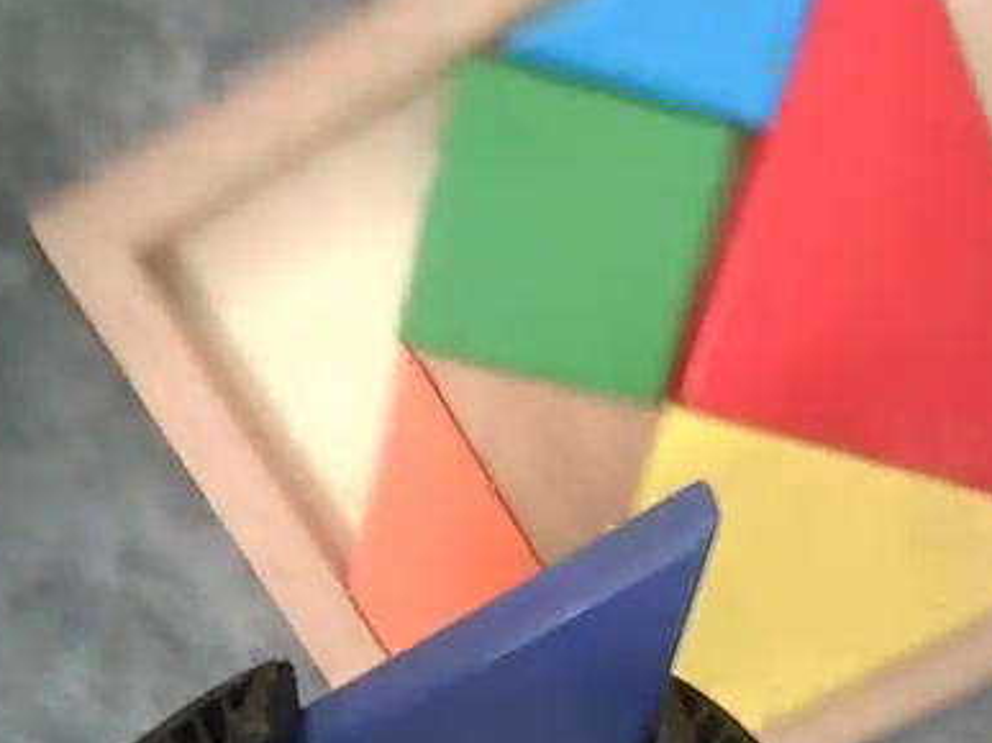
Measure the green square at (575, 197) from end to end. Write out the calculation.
Real size ≈ 3.6 cm
Opposite edges: (531, 375), (601, 94)
Apparent size = sqrt((601 - 531)^2 + (375 - 94)^2) = 290 px
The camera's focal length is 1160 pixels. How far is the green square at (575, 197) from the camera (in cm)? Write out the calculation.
Depth = focal length * real size / apparent size = 1160 * 3.6 / 290 = 14.4 cm
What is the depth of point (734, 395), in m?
0.156
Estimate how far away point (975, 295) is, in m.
0.152
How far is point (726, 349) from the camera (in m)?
0.154
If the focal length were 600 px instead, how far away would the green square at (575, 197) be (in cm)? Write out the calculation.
Depth = focal length * real size / apparent size = 600 * 3.6 / 290 = 7.4 cm
